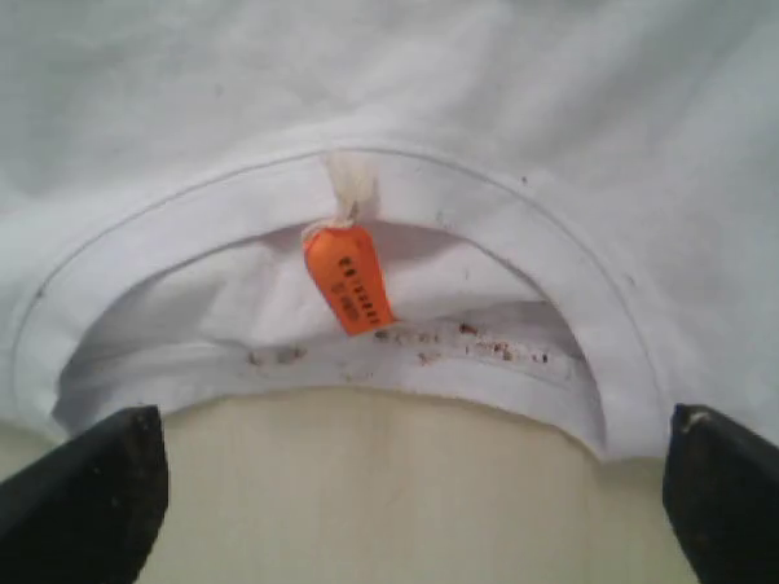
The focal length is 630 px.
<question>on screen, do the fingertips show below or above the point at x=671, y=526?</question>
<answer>Above.</answer>
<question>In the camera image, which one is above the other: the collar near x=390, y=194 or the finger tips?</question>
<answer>The collar near x=390, y=194.</answer>
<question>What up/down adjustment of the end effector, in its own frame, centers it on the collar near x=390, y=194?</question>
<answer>2.9 cm up.</answer>
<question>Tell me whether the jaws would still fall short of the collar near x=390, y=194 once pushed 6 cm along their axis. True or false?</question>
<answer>True.</answer>
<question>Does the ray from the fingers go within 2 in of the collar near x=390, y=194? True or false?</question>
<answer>True.</answer>
